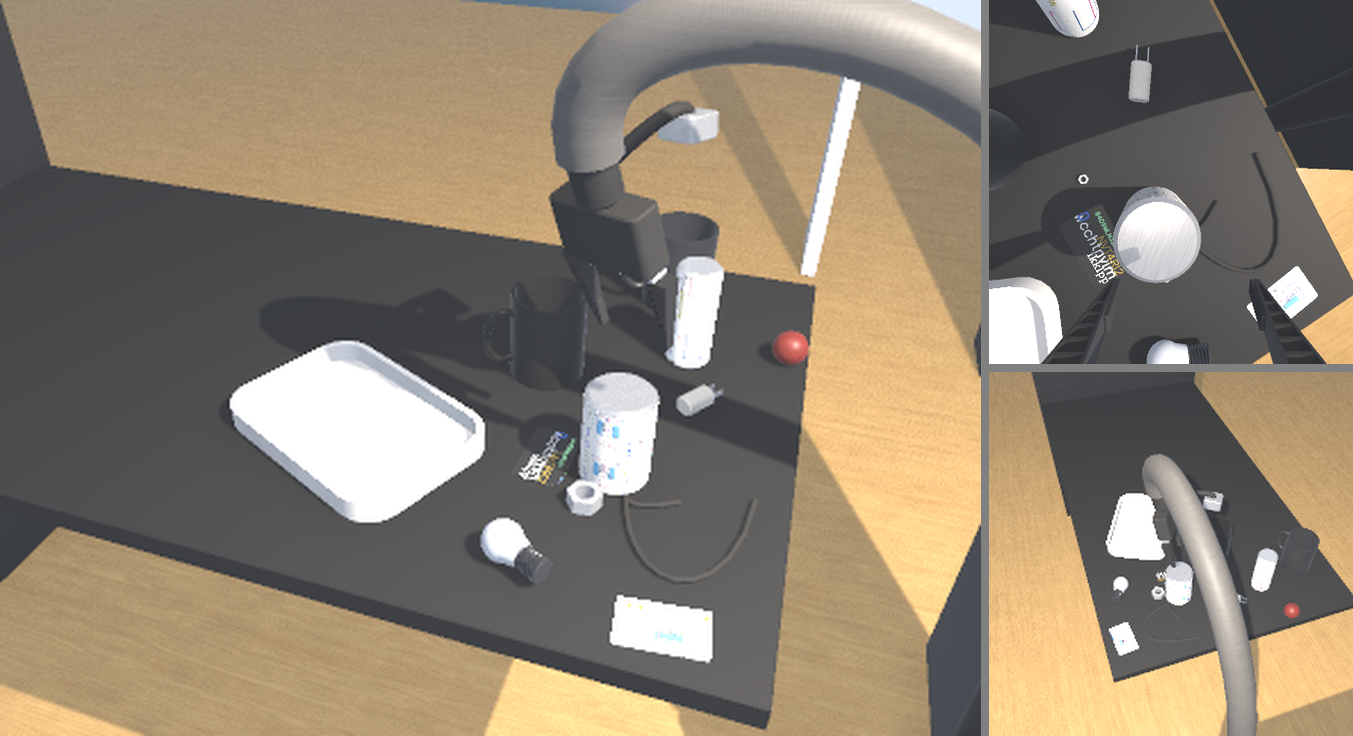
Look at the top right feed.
(1) Depth reading at the card at pixel (1093, 244)? No need to be exact.
Solution: 0.35 m.
(2) Depth reading at the can at pixel (1156, 236)? No need to be exact.
Solution: 0.24 m.
(3) Depth reading at the plug at pixel (1140, 79)? No need to be exact.
Solution: 0.32 m.
(4) Depth reading at the bulb at pixel (1178, 354)? No need to be exact.
Solution: 0.34 m.
